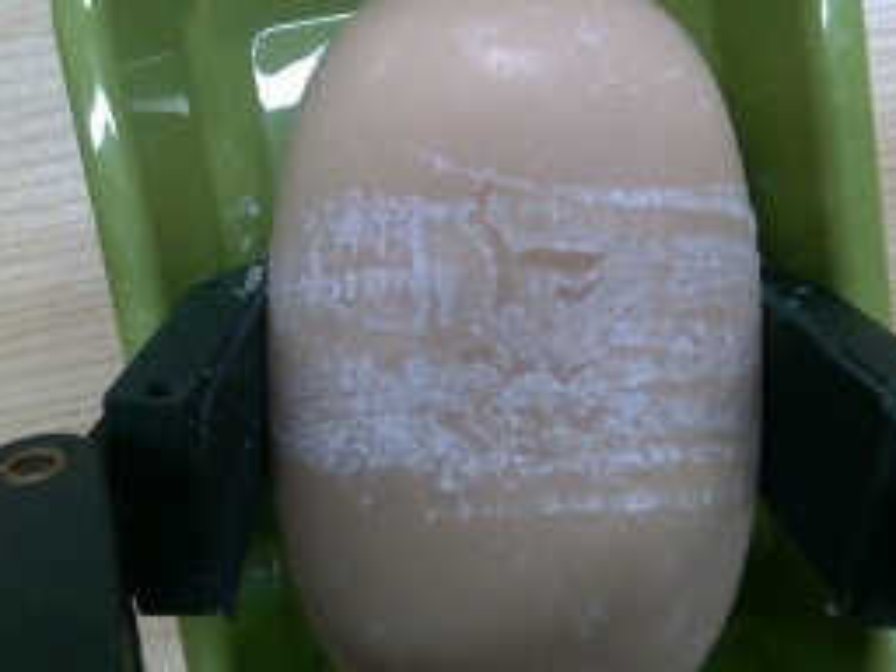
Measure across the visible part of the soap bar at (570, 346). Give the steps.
Physical size ≈ 5.1 cm
Opposite edges: (271, 346), (757, 346)
Size in pixels = 757 − 271 = 486 px
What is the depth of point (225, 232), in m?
0.109
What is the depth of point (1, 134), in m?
0.126
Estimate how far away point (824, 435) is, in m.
0.075
